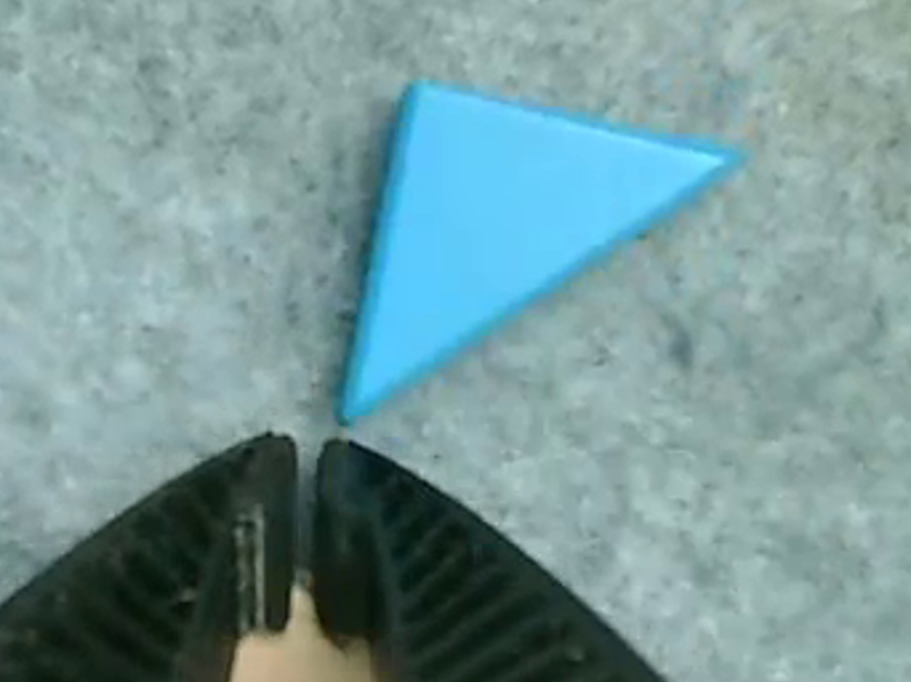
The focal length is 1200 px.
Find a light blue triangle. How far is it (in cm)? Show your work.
Location: (512, 198)
Edges: (412, 89), (545, 292)
Size in pixels = √((545 - 412)² + (292 - 89)²) = 243 px
Actual size ≈ 2.3 cm
Distance = focal length × actual size / size in pixels = 1200 × 2.3 / 243 = 11.4 cm
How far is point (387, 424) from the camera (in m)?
0.124
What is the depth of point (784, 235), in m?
0.126
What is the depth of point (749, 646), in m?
0.125
